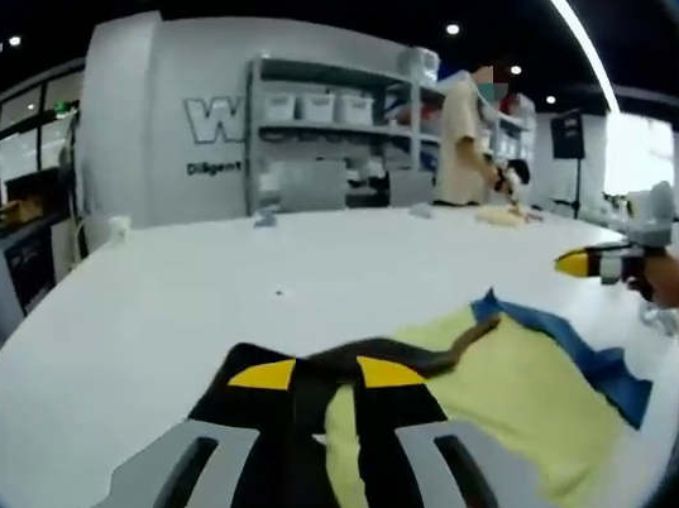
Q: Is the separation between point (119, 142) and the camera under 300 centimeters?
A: Yes.
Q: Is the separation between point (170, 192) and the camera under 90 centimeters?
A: No.
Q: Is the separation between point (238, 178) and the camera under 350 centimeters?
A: Yes.
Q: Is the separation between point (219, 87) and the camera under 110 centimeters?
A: No.
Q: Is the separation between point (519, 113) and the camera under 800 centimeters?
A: Yes.
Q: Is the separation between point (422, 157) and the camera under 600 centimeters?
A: Yes.
